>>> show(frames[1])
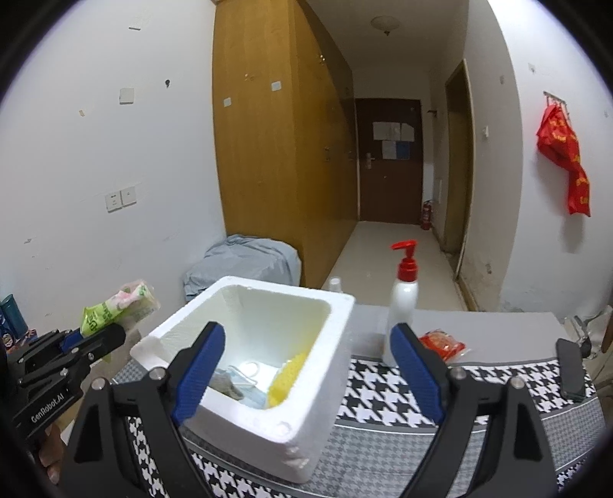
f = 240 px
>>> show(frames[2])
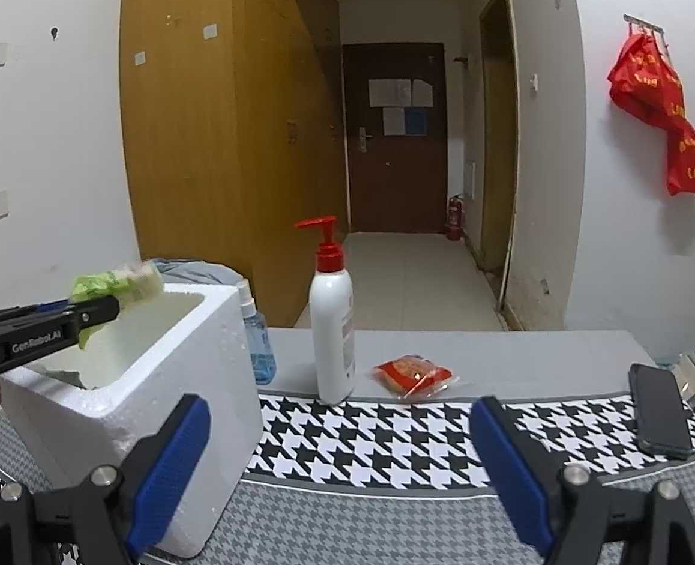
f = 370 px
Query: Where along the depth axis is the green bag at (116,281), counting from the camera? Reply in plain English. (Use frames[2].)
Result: The green bag at (116,281) sits about 0.23 m away.
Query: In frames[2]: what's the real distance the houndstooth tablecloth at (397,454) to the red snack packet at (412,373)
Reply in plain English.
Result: Around 0.11 m, point to point.
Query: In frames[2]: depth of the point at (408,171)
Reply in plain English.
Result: Around 3.69 m.
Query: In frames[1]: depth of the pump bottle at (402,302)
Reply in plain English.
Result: Roughly 0.29 m from the viewpoint.
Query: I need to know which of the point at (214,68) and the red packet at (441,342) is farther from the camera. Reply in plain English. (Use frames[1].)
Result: It would be the point at (214,68).
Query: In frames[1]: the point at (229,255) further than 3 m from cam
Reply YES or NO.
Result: NO
